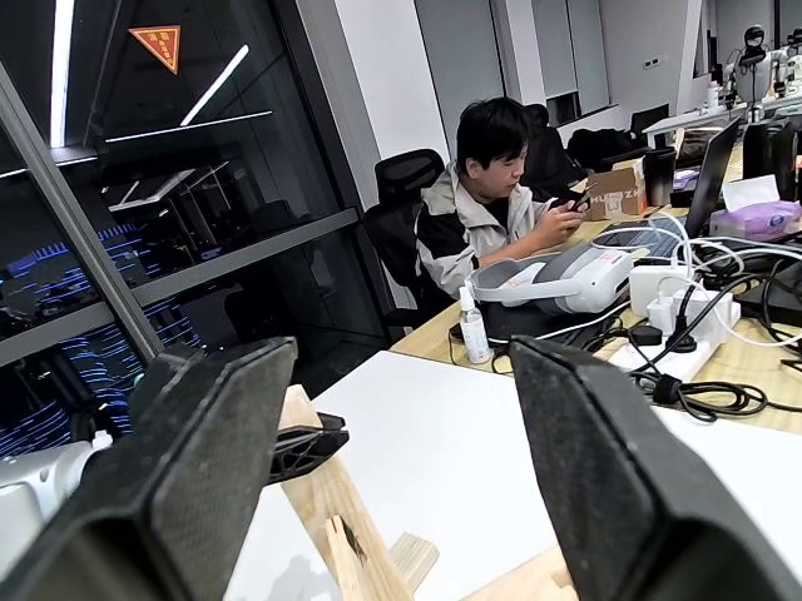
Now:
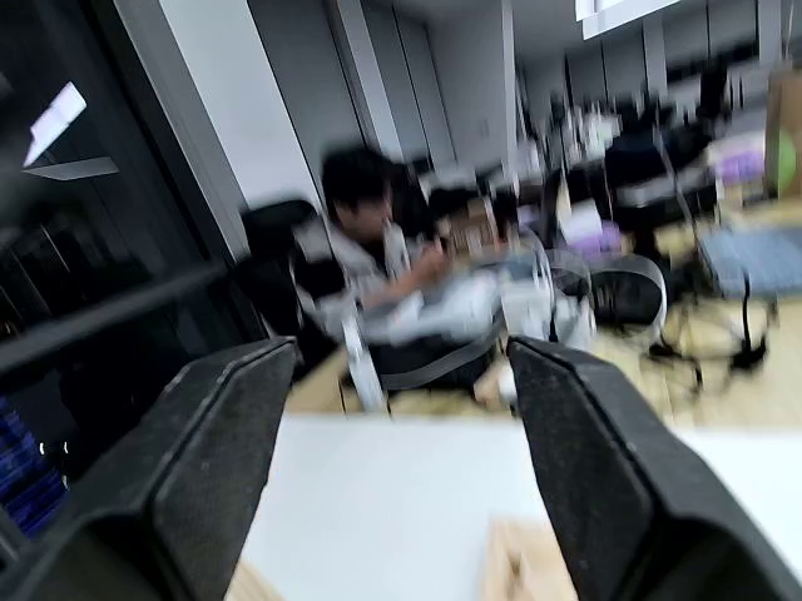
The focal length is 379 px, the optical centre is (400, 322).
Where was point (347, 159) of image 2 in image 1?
[485, 114]
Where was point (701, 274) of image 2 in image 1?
out of view
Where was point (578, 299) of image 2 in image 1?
[722, 280]
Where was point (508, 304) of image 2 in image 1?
[635, 276]
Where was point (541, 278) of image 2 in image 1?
[681, 253]
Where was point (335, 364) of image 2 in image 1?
[449, 316]
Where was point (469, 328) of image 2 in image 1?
[587, 296]
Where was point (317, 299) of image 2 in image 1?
[435, 252]
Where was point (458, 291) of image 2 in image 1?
[580, 257]
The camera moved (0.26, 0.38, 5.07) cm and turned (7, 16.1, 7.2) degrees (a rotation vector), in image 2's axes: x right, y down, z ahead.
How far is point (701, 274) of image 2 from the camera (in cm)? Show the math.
Same point in image 1: out of view, so can't triangulate
Estimated depth ≈ 66.3 cm
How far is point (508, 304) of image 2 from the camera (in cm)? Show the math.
Same point in image 1: (635, 276)
Lens distortion: small
Without the rotation = (635, 276) rotated by (-7, -16.1, -7.2) degrees = (501, 306)
Disparity in x = 501 − 508 = -7 px, too small to triangulate
Estimated depth ≈ 61.4 cm
